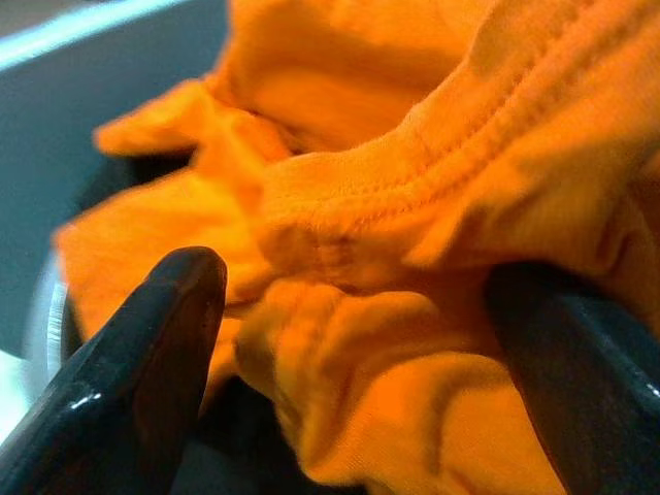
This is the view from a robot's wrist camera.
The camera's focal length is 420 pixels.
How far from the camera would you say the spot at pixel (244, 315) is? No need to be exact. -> roughly 117 millimeters
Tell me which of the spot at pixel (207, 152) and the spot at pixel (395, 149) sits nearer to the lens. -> the spot at pixel (395, 149)
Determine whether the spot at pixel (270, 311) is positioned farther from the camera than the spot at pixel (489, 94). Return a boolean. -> true
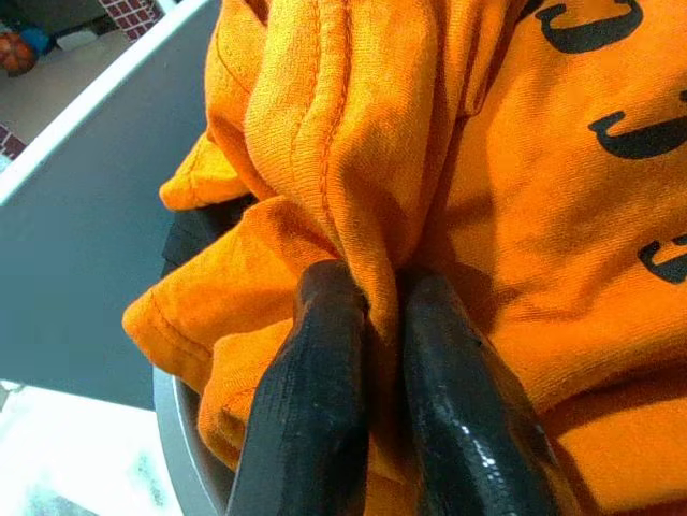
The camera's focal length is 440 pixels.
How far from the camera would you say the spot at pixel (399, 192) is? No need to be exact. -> roughly 87 millimeters
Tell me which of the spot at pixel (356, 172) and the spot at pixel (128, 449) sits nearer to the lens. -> the spot at pixel (356, 172)
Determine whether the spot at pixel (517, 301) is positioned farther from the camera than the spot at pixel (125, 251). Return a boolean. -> false
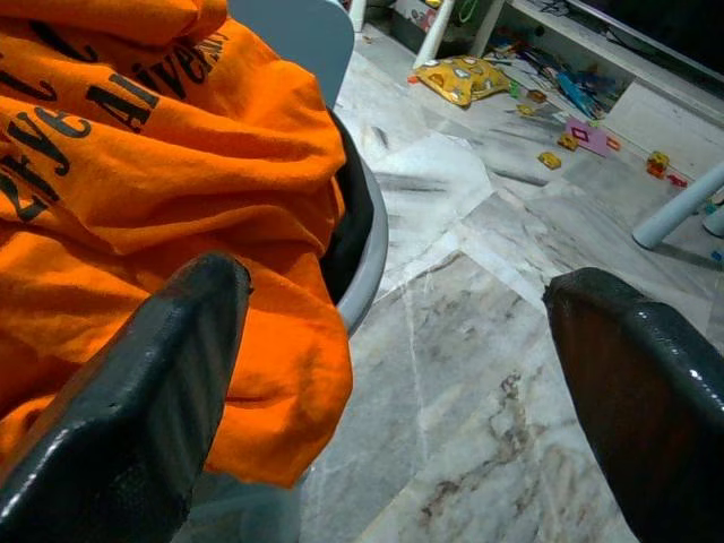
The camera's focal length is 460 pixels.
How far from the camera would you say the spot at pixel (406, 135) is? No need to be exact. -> roughly 1470 millimeters
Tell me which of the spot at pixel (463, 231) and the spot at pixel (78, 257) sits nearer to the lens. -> the spot at pixel (78, 257)
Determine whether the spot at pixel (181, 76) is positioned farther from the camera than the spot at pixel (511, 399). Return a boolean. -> false
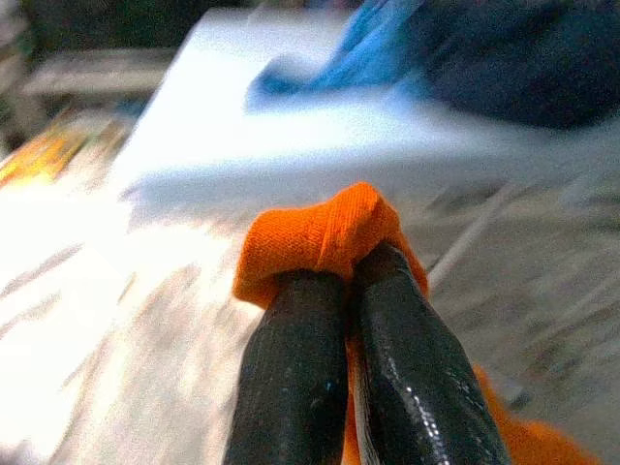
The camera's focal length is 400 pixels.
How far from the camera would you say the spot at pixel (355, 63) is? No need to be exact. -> roughly 433 millimeters
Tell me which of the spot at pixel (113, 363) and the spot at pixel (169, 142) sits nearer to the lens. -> the spot at pixel (169, 142)
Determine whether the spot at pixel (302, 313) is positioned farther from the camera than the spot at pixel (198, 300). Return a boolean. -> false
